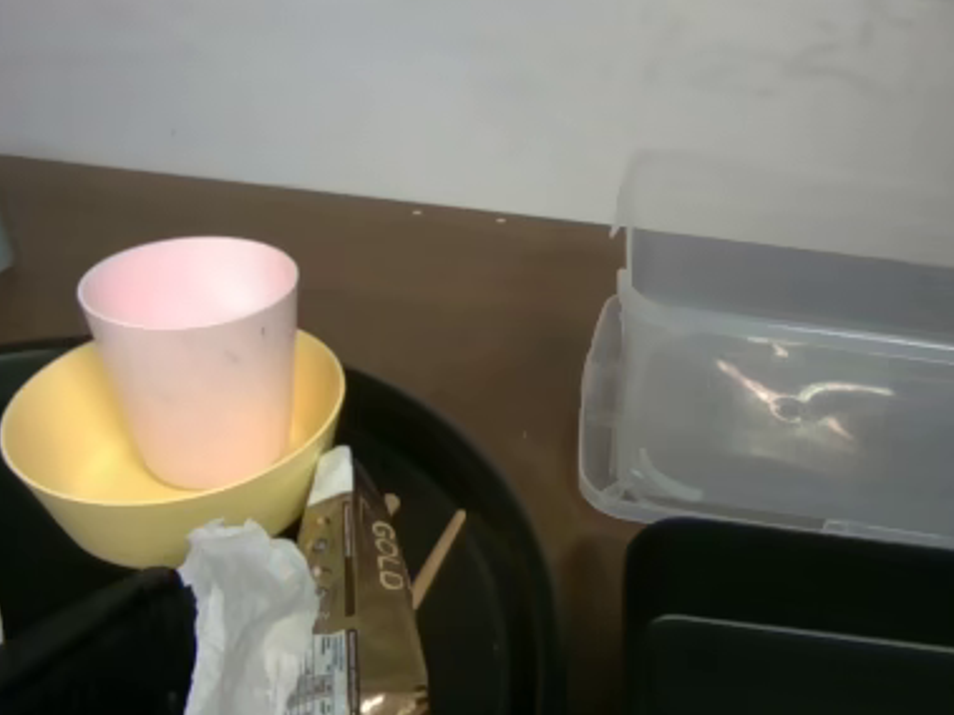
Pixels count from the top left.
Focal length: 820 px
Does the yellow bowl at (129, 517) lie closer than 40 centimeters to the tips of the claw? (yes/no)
yes
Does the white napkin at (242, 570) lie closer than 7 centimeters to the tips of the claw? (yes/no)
no
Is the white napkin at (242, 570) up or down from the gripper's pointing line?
down
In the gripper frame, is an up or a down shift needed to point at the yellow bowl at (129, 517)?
down
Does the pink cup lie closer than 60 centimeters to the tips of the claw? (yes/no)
yes
